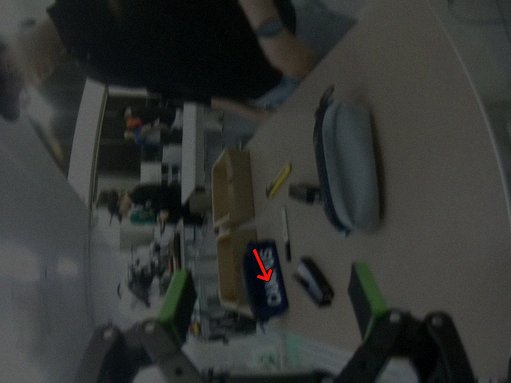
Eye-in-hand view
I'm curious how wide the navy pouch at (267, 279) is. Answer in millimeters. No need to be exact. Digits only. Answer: 100
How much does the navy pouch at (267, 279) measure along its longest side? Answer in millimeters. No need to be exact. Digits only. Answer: 208
